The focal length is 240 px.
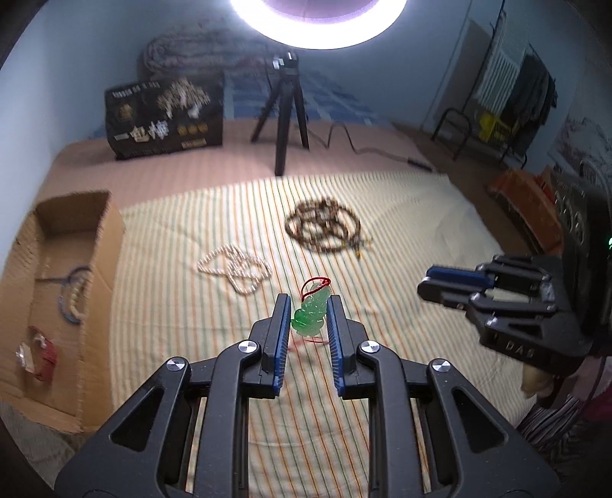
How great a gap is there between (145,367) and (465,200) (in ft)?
2.044

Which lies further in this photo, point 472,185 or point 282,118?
point 472,185

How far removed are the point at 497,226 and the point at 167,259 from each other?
5.106ft

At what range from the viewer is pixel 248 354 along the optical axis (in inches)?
2.80

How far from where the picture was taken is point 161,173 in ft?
1.056

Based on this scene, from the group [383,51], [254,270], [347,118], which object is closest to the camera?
[254,270]

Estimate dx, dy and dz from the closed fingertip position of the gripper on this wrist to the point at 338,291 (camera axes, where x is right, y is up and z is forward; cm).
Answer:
(3.4, -1.8, 11.7)

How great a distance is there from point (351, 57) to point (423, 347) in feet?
5.488

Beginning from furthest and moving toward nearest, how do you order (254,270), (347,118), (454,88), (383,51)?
(454,88), (383,51), (347,118), (254,270)

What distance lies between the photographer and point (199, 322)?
0.644 ft

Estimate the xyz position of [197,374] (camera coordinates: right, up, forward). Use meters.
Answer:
(-0.037, -0.045, 0.065)

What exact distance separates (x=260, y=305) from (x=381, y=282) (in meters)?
0.140

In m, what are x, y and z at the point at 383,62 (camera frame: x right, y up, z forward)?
(0.549, 1.280, 1.262)

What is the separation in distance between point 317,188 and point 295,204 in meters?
0.056

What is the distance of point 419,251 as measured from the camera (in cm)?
31.2

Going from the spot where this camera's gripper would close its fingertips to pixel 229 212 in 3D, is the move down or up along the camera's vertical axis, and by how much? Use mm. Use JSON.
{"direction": "up", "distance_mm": 73}

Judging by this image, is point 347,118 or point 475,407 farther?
point 347,118

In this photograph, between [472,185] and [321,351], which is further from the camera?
[472,185]

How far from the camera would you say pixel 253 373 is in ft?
0.221

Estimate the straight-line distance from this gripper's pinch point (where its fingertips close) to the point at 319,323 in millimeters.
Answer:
19

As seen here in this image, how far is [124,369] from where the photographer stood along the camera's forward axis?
145mm

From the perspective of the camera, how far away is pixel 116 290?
0.189 metres

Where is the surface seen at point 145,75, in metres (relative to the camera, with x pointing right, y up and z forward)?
(-0.722, 0.740, 0.664)

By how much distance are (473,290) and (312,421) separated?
16.8 centimetres

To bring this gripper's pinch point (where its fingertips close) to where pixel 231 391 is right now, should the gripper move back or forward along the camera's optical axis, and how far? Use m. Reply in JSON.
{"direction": "back", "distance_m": 0.077}

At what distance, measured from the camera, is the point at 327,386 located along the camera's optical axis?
182 mm

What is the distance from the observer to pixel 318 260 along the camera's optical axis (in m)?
0.269
